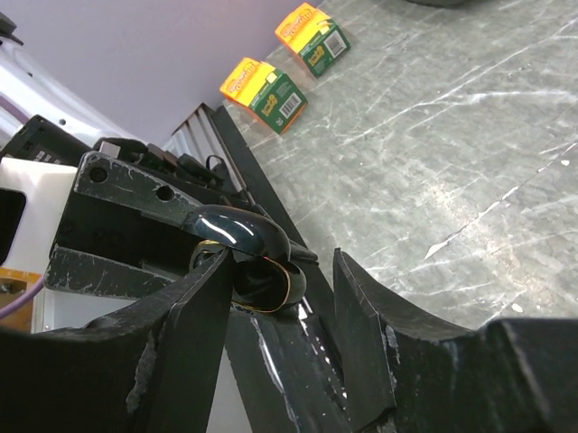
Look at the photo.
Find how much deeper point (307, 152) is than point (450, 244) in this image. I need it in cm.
About 16.4 centimeters

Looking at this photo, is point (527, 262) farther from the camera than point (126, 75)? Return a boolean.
False

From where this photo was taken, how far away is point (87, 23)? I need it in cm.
About 56.3 centimeters

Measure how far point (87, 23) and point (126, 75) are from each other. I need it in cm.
About 9.7 centimeters

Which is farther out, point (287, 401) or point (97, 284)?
Point (287, 401)

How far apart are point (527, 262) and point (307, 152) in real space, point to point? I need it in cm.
About 30.8 centimeters

